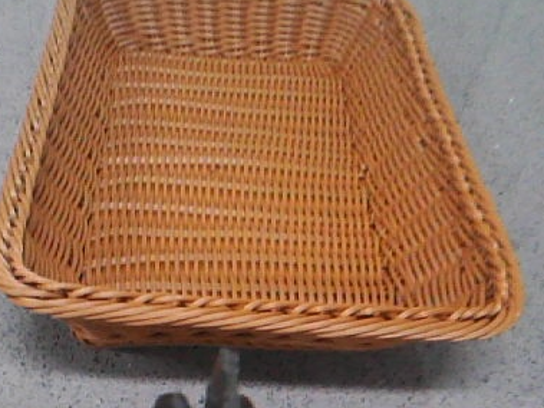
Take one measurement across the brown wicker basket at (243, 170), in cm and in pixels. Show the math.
True span ≈ 24.3 cm
Opposite edges: (12, 160), (471, 160)
Span in pixels = 471 - 12 = 459 px
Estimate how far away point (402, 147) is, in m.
0.431
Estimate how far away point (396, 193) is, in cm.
41.7
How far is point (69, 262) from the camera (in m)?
0.368
